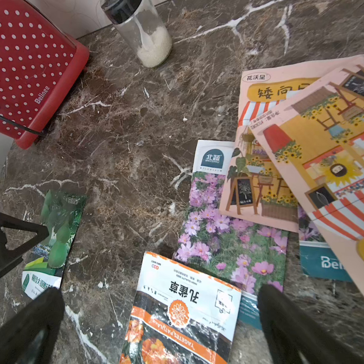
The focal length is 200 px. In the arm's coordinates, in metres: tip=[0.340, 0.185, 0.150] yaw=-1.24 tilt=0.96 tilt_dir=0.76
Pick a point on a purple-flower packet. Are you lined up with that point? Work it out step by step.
Purple-flower packet: at (231, 239)
Going straight down, the gripper lands at: (228, 282)
Offset right in the picture ≈ 0.007 m
Offset up in the picture ≈ 0.038 m
Picture right, in the arm's axes = (cos(yaw), sin(yaw)) = (cos(-1.24), sin(-1.24)) = (0.325, -0.946)
Picture up, in the arm's axes = (-sin(yaw), cos(yaw)) = (0.946, 0.325)
Move = offset right × picture right + offset up × picture up = 0.007 × (0.325, -0.946) + 0.038 × (0.946, 0.325) = (0.038, 0.006) m
Goal = tip + move = (0.340, 0.185) + (0.038, 0.006) = (0.378, 0.191) m
Length of the move = √(0.038² + 0.006²) = 0.038 m
Lined up (within 0.02 m)? 0.038 ≥ 0.02, so no
